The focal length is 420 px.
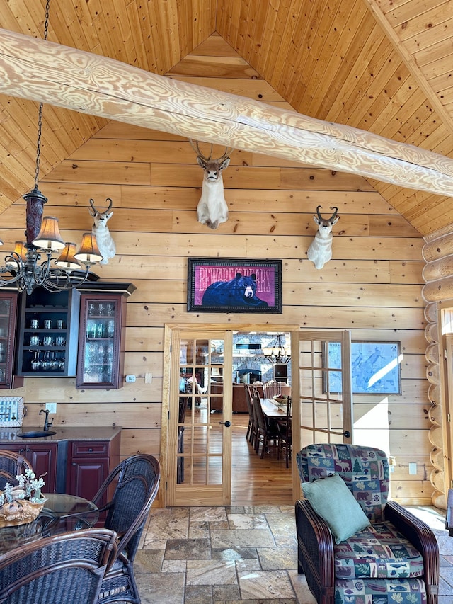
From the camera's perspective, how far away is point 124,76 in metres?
2.16

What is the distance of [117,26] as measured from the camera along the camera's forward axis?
3.93 meters

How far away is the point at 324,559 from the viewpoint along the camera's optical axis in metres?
2.53

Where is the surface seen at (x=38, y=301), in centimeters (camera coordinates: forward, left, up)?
(455, 203, 1)

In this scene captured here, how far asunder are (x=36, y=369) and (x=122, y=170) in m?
2.49

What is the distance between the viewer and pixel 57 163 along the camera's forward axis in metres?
4.94

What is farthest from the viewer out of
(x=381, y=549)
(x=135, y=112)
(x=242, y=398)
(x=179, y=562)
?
(x=242, y=398)

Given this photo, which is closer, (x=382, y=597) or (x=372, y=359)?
(x=382, y=597)

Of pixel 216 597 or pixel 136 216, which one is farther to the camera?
pixel 136 216

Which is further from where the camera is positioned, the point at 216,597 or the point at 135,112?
the point at 216,597

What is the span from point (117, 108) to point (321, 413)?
3926mm

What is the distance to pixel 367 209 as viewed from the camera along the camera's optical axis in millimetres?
5191

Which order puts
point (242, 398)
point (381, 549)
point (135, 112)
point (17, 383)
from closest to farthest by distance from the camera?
point (135, 112)
point (381, 549)
point (17, 383)
point (242, 398)

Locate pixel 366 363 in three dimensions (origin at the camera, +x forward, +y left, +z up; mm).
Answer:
(5000, -1663, -733)

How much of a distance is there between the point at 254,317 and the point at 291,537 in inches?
90.0

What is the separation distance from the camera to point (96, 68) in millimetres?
2102

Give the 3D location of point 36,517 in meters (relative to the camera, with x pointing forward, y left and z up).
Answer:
(2.29, 1.04, -1.17)

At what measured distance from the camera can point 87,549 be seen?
5.54 feet

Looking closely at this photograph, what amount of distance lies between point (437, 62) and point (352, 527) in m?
3.36

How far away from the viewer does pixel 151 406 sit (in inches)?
188

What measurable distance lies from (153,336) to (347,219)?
274cm

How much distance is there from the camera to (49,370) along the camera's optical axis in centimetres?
441

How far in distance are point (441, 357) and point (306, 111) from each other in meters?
3.27
